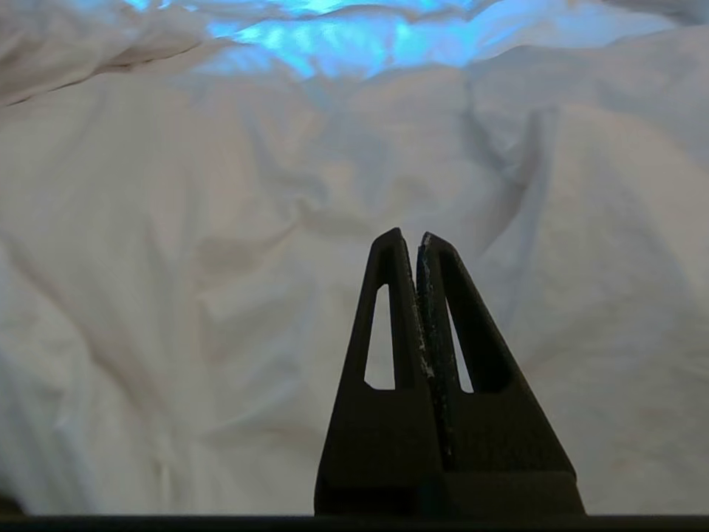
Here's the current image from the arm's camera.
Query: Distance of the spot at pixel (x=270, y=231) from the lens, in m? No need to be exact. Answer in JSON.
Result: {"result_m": 0.32}
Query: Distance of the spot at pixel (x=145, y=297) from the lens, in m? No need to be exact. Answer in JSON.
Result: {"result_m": 0.30}
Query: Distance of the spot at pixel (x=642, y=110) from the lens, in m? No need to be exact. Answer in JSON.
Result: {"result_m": 0.32}
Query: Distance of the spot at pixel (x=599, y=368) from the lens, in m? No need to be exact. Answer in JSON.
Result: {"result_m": 0.21}
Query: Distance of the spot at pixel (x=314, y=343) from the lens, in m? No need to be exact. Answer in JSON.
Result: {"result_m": 0.28}
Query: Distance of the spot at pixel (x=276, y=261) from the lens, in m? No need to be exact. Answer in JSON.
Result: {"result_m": 0.31}
